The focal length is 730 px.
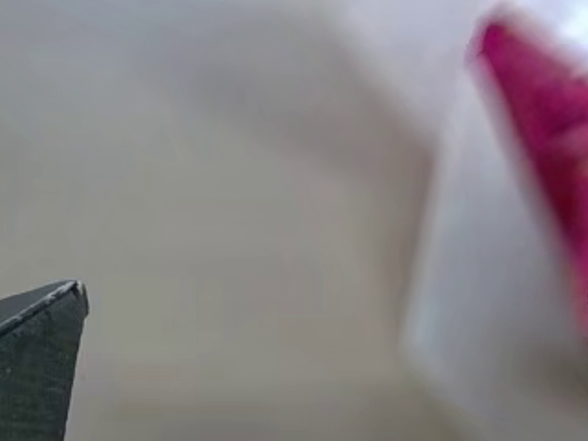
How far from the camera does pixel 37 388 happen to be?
8.4cm

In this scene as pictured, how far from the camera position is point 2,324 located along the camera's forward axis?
76 mm

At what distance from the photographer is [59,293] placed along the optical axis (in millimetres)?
95

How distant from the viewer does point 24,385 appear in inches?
3.12
